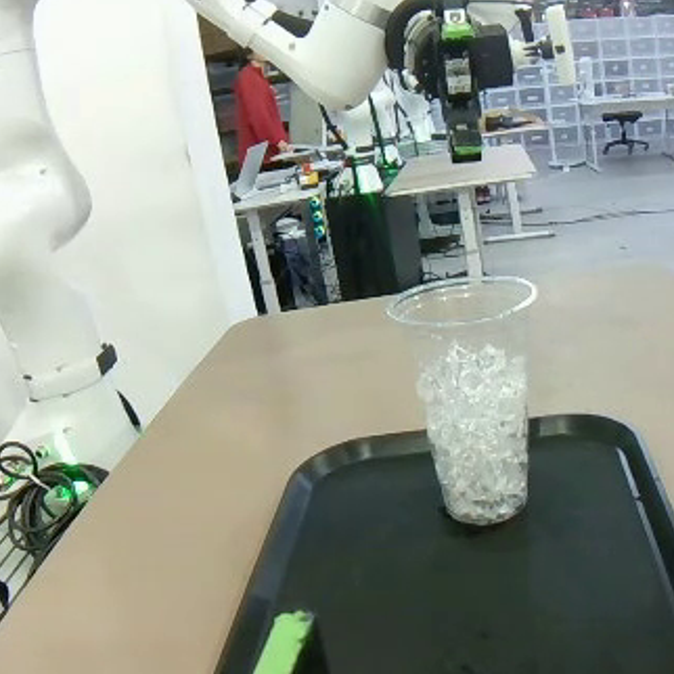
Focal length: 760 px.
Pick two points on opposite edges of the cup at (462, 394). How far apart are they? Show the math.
Real span ≈ 15.1 cm
Edges: (462, 279), (462, 522)
Span in pixels = 522 - 279 = 243 px
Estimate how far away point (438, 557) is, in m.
0.451
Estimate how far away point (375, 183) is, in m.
2.995
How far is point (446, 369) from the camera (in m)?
0.433
